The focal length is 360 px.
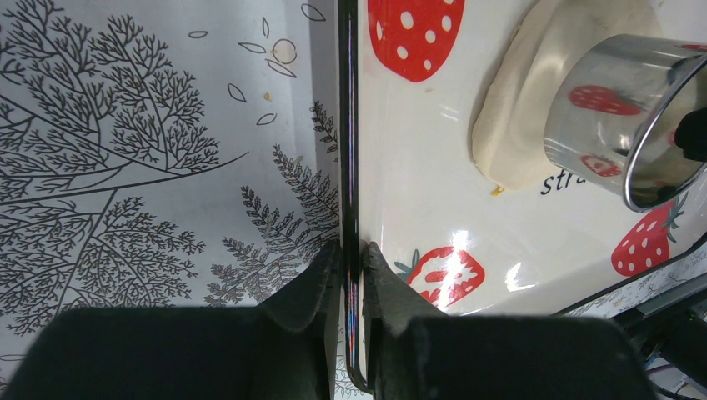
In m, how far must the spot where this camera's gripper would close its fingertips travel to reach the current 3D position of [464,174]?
0.062

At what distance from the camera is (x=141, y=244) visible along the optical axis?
11.6cm

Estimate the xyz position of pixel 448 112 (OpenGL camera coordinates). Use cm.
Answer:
(3.7, 3.7, -14.3)

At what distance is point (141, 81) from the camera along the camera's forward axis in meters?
0.096

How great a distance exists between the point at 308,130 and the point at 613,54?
12.4cm

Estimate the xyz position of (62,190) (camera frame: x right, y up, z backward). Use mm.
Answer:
(-83, 4, -100)

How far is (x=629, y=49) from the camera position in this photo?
0.136 meters

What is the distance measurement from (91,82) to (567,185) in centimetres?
22.0

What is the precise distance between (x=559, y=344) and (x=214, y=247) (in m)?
0.118

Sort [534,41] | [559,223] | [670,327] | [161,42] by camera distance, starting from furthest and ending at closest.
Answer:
[670,327] > [559,223] > [534,41] > [161,42]

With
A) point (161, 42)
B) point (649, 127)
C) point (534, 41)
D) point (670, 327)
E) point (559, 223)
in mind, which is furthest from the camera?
point (670, 327)

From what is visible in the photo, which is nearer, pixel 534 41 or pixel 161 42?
pixel 161 42

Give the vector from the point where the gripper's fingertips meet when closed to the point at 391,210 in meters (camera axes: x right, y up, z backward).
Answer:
(0.018, 0.016, -0.004)

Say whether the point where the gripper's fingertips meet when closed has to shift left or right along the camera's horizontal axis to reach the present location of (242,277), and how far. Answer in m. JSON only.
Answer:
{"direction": "left", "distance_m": 0.042}

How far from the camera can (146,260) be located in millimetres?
119

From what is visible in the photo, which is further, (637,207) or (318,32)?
(637,207)

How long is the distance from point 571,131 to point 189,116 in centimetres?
14.3

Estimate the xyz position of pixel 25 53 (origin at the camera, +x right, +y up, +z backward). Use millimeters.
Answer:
(-78, 36, -84)

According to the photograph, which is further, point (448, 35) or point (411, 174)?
point (411, 174)

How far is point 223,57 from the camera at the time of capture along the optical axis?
10.2 cm

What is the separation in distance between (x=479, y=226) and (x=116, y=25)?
166 millimetres

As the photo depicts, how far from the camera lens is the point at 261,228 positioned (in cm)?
13.3

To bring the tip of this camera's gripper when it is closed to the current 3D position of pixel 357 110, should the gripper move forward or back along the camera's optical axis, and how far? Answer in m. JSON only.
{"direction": "back", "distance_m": 0.025}

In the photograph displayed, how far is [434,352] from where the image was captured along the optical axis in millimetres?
34

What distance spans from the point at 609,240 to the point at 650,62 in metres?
0.172

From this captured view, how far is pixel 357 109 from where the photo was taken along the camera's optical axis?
12.4cm

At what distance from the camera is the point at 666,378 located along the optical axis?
444mm
